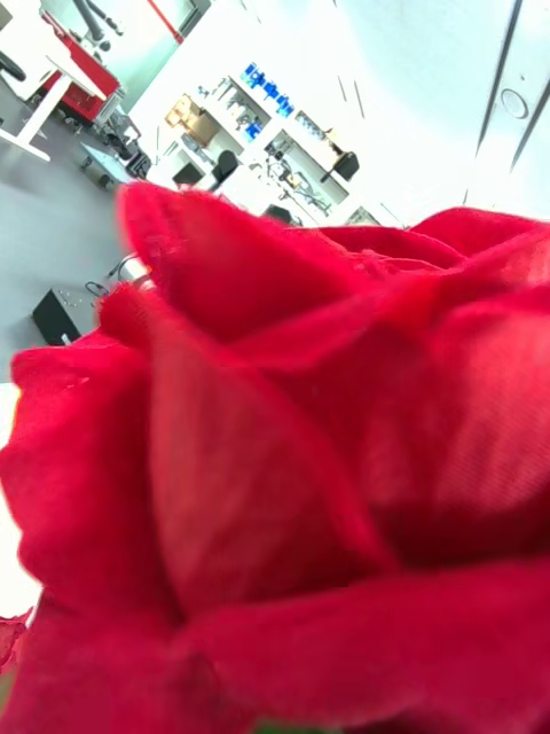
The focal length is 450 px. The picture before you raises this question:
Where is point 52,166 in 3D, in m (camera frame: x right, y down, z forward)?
(-1.916, -1.745, 3.870)

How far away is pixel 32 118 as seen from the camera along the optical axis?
3.68 metres

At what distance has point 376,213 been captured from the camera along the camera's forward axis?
457.8cm

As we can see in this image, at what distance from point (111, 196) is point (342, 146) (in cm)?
243.2

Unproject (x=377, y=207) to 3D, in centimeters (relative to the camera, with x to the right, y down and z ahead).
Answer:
(107.1, -163.8, 457.5)

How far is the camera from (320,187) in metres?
4.58

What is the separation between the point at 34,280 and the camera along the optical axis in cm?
246.6

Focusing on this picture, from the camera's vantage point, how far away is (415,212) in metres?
4.49

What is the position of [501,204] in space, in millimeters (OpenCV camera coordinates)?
(2070, -1474, 4036)

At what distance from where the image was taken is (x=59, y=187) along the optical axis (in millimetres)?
3653

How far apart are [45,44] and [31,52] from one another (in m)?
0.20

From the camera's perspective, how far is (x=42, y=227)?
2978mm

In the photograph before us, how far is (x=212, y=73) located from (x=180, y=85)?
36.4cm

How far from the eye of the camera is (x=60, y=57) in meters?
3.46

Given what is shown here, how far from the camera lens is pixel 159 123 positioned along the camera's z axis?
4.79 metres
